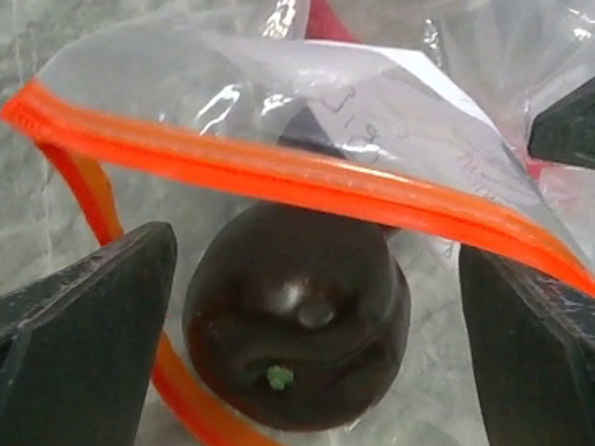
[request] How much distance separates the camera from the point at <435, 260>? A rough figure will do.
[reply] 25 centimeters.
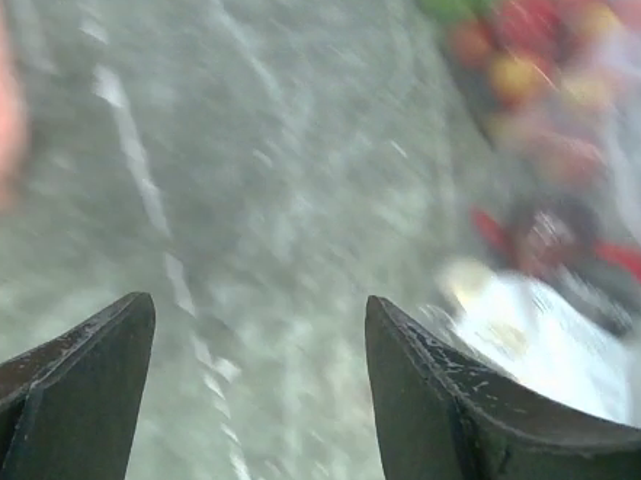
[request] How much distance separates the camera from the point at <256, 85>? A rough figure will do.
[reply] 34 centimeters.
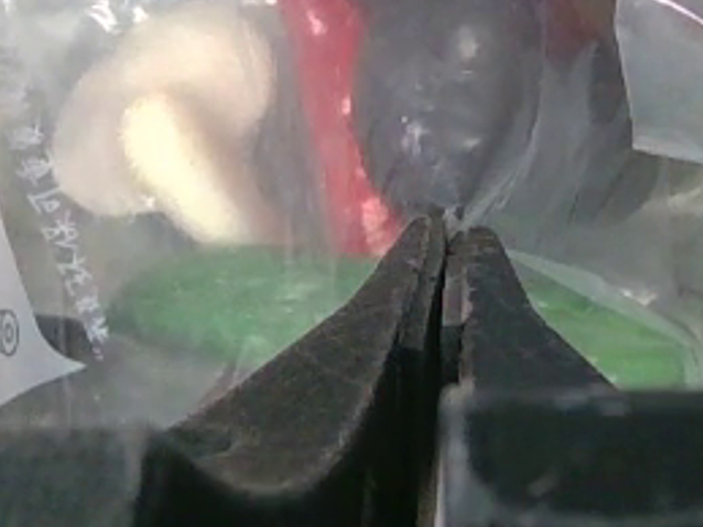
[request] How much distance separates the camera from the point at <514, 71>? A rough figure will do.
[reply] 21 centimeters.
